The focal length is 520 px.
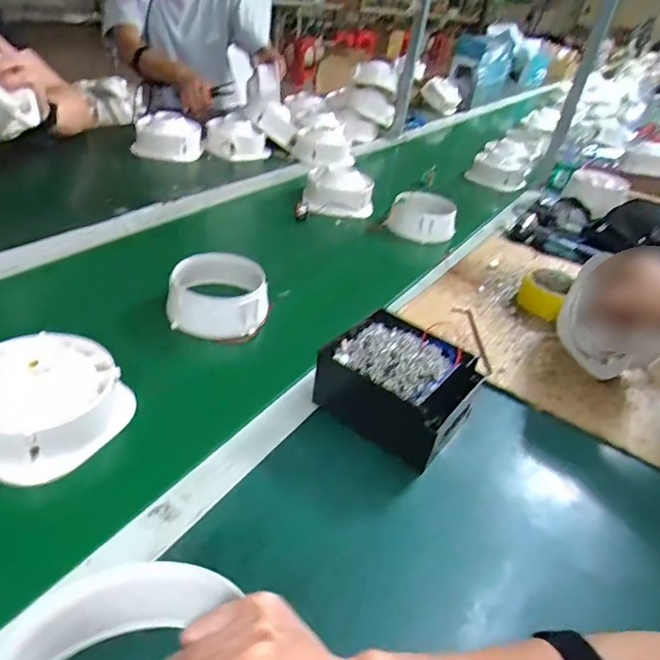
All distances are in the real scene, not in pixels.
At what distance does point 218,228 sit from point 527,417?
0.638 metres

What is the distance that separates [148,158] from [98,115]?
1670 millimetres

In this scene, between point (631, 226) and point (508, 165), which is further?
point (508, 165)

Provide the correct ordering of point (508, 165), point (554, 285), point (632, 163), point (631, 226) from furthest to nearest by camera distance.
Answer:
point (632, 163) → point (508, 165) → point (631, 226) → point (554, 285)

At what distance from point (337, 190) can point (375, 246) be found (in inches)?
5.13

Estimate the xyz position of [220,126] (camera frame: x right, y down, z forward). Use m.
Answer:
(-0.249, -0.463, 1.189)

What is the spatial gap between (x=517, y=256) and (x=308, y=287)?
398mm

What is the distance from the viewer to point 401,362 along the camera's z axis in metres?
0.516

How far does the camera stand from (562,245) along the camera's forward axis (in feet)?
3.320

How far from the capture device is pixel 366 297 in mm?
1016

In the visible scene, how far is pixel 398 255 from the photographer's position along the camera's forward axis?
1.004 meters

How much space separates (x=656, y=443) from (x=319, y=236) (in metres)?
0.648

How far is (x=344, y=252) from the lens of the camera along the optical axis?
1.009 m

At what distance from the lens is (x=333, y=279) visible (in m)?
1.012

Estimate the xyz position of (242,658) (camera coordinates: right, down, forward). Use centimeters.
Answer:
(-3.5, 13.2, 21.0)

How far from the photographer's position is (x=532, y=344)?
71.2cm

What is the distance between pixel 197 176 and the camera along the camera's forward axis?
1131mm

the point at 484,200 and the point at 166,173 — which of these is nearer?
the point at 166,173

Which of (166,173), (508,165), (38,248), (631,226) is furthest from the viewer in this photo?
(508,165)

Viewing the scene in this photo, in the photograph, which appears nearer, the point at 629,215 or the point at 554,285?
the point at 554,285

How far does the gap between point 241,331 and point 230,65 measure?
152.9cm

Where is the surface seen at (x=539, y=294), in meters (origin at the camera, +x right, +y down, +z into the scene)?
(0.314, -0.053, 0.781)

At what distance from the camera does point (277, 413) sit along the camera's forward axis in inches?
20.99
